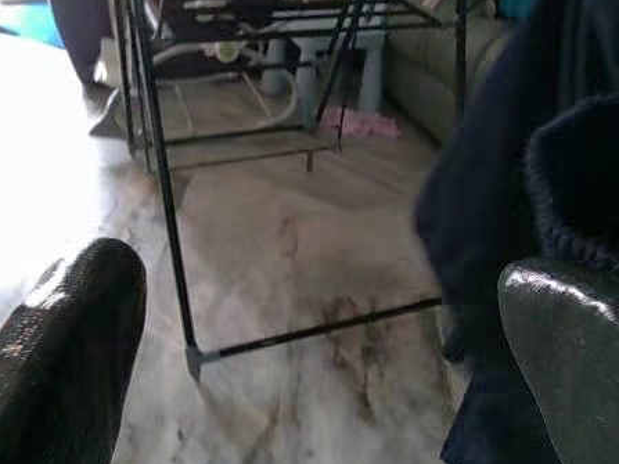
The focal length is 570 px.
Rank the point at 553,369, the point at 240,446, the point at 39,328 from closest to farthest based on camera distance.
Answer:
the point at 39,328 < the point at 553,369 < the point at 240,446

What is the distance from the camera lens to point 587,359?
0.077 m

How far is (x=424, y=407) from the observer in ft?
3.115

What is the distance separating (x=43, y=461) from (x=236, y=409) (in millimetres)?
902

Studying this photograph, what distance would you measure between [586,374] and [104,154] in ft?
4.921

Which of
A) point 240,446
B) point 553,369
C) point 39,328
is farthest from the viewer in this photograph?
point 240,446

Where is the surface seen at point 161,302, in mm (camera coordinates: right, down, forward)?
(-292, 139, 1077)

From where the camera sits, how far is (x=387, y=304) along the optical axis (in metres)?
1.129

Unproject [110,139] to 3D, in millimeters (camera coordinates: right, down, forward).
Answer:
(-549, -254, 1501)

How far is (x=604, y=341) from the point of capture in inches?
2.89

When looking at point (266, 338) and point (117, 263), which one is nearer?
point (117, 263)

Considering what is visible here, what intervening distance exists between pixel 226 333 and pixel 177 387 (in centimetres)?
14.2

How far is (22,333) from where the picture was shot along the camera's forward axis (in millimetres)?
65

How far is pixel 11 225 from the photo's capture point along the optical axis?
3.963ft

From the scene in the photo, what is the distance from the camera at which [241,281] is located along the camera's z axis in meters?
1.141

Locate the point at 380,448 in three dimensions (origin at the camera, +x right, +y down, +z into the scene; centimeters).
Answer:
(11.1, 34.6, 88.6)

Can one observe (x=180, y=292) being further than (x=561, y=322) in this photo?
Yes

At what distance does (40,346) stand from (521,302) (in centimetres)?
7.4

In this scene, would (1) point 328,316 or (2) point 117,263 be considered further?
(1) point 328,316

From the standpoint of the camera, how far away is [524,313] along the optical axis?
9.4 centimetres

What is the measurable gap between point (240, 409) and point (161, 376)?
0.499 ft

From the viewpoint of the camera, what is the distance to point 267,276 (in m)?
1.156

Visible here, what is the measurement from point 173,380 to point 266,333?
19.2 centimetres
